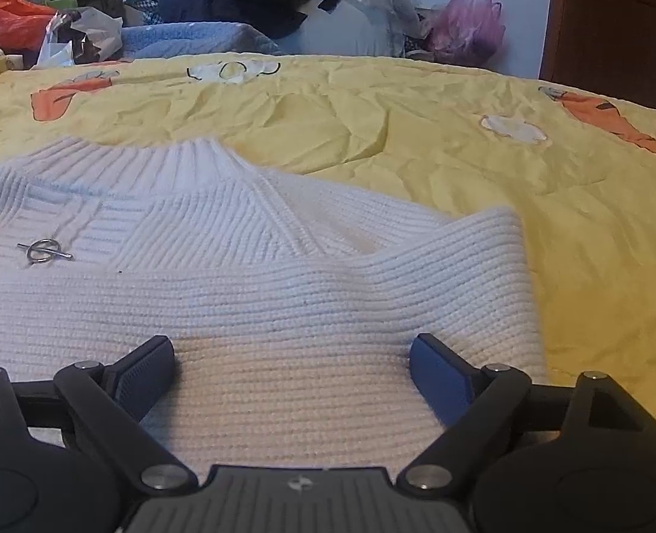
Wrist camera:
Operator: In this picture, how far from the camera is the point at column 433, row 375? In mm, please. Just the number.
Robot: 126
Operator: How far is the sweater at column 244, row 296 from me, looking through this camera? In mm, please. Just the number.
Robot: 159
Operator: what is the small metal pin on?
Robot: the white knitted sweater
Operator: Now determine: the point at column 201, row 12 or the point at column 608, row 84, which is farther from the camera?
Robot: point at column 608, row 84
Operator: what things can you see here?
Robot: white sweater, metal pin, yellow bedspread, black gripper, bags and fabric in the back
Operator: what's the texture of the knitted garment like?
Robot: it has a ribbed knit with raised lines running across it.
